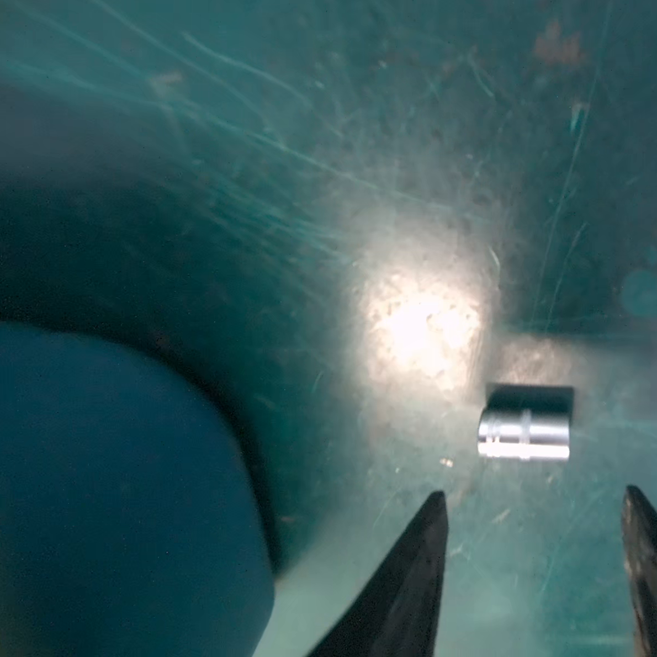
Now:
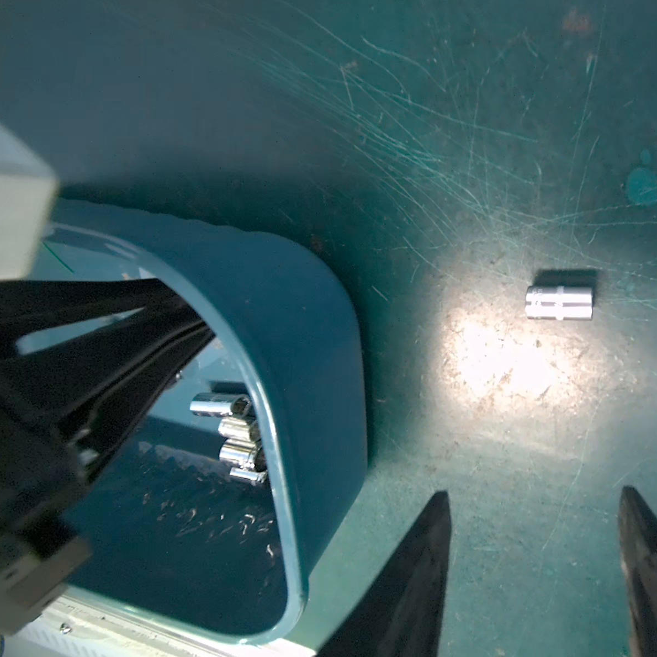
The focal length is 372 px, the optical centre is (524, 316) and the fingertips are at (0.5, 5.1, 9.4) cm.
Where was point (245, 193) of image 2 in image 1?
[30, 269]
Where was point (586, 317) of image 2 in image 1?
[560, 455]
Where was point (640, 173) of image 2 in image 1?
[641, 275]
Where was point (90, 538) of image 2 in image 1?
out of view
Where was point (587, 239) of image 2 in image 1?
[564, 353]
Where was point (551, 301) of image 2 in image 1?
[514, 436]
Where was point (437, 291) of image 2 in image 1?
[353, 402]
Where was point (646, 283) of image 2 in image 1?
[638, 406]
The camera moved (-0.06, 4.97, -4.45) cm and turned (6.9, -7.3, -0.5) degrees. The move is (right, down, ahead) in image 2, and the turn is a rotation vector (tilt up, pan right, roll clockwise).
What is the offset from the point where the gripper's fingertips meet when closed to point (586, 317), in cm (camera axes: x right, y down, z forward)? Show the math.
Match in image 1: (560, 455)
Lens distortion: small
Without the rotation = (560, 455) rotated by (-6.9, 7.3, 0.5) degrees = (611, 513)
Disparity in y = 513 - 317 = 196 px
Pixels from centre = 513 - 316 = 197 px
Depth = (focal length × move down - pixels from centre × move ahead) / disparity = (372 × 4.97 - 197 × (-4.45)) / 196 = (1848.84 - (-876.65)) / 196 = 2725.49 / 196 = 13.9 cm
Right of the camera = (x - centre x) × depth / focal length = (586 - 524) × 13.9 / 372 = 2.3 cm
Down from the camera = (y - centre y) × depth / focal length = (317 - 316) × 13.9 / 372 = 0.0 cm
From the fingertips = (right, down, depth) - fingertips = (2.3, 0.0, 13.9) - (0.5, 5.1, 9.4) = (1.8, -5.1, 4.5) cm
Is that point where the fingertips would close? no
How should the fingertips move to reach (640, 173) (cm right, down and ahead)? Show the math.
Match in image 1: (641, 275)
Lens distortion: small
Without the rotation = (641, 275) rotated by (-6.9, 7.3, 0.5) degrees = (695, 320)
Disparity in y = 320 - 173 = 147 px
Pixels from centre = 320 - 316 = 4 px
Depth = (focal length × move down - pixels from centre × move ahead) / disparity = (372 × 4.97 - 4 × (-4.45)) / 147 = (1848.84 - (-17.8)) / 147 = 1866.64 / 147 = 12.7 cm
Right of the camera ≈ 4.0 cm
Down from the camera ≈ -4.6 cm
From the fingertips = (right, down, depth) - fingertips = (4.0, -4.6, 12.7) - (0.5, 5.1, 9.4) = (3.5, -9.7, 3.3) cm
Is that point where the fingertips would close? no
